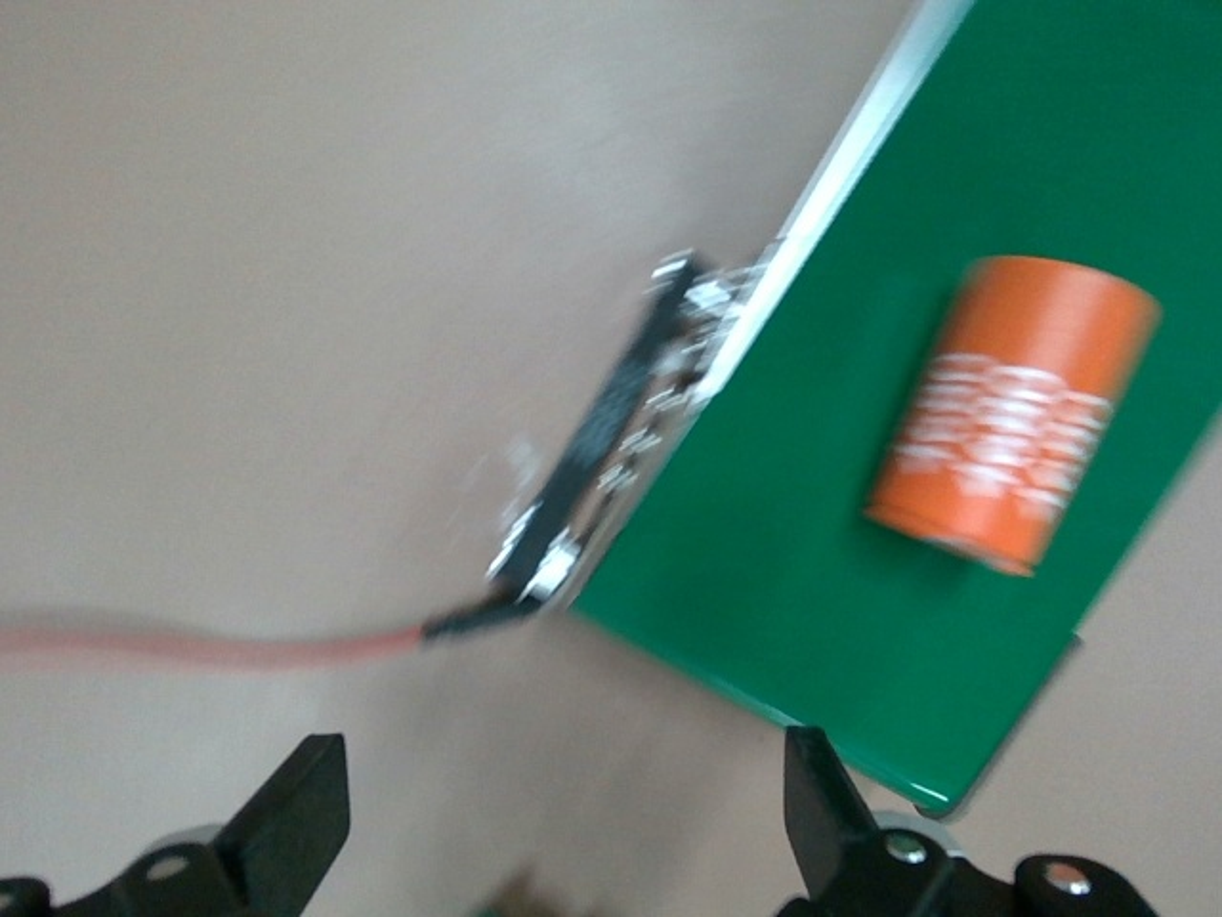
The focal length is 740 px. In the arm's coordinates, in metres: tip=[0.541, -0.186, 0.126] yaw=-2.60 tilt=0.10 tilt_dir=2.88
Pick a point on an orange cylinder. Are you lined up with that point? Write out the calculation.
Orange cylinder: at (1045, 335)
Spot straight below the gripper: (567, 569)
Gap right in the image ≈ 0.136 m
Gap up in the image ≈ 0.088 m
Image right, in the arm's axes = (cos(yaw), sin(yaw)) = (cos(-2.60), sin(-2.60)) = (-0.857, -0.516)
Image up, in the arm's axes = (-sin(yaw), cos(yaw)) = (0.516, -0.857)
Move = gap right * image right + gap up * image up = 0.136 * (-0.857, -0.516) + 0.088 * (0.516, -0.857) = (-0.071, -0.146) m
Goal = tip + move = (0.541, -0.186) + (-0.071, -0.146) = (0.470, -0.332) m
Distance to move = sqrt((-0.071)^2 + (-0.146)^2) = 0.162 m
Lined up (within 0.02 m)? 0.162 >= 0.02, so no
